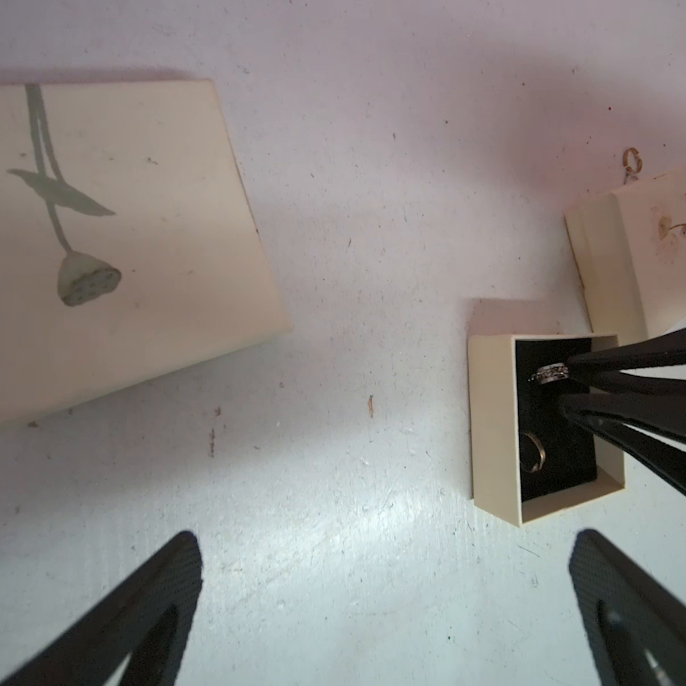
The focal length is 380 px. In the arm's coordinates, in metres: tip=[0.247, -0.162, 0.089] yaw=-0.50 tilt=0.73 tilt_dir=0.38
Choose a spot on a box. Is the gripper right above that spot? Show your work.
Box: pixel (636, 230)
Going straight down, the gripper lands at: (295, 479)
Gap right in the image ≈ 0.185 m
Gap up in the image ≈ 0.116 m
Image right, in the arm's axes = (cos(yaw), sin(yaw)) = (cos(-0.50), sin(-0.50)) = (0.878, -0.479)
Image up, in the arm's axes = (-sin(yaw), cos(yaw)) = (0.479, 0.878)
Move = gap right × image right + gap up × image up = 0.185 × (0.878, -0.479) + 0.116 × (0.479, 0.878) = (0.218, 0.013) m
New position = tip + move = (0.247, -0.162) + (0.218, 0.013) = (0.465, -0.149) m
Length of the move = √(0.218² + 0.013²) = 0.218 m
Lined up (within 0.02 m)? 0.218 ≥ 0.02, so no
